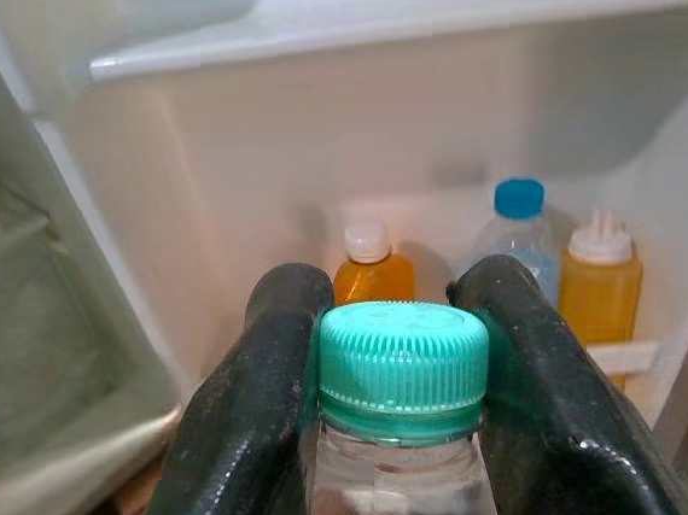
**Out of the surface at [543, 239] and the teal ribbed screw cap at pixel [403, 367], which is closer in?**
the teal ribbed screw cap at pixel [403, 367]

**What distance is the surface at [330, 217] from the camera at? (Unit: mm) No need to be exact.**
roughly 346 millimeters

**How far apart are the teal ribbed screw cap at pixel [403, 367] and the surface at [330, 217] in real space, point to point? (Unit: mm) No need to be exact.**
roughly 280 millimeters

**Distance of the surface at [196, 223] from the lens? (Unit: mm) No need to be exact.**
roughly 336 millimeters

**The surface at [484, 490] — depth? (Unit: mm) No need to be exact.**
roughly 82 millimeters

**Length of the straight line joining the surface at [196, 223] and the surface at [543, 239]? (Unit: mm) No need to be exact.**
roughly 227 millimeters

**What distance separates the surface at [204, 358] from the surface at [443, 413]? (Unit: mm) No need to be exact.**
roughly 294 millimeters

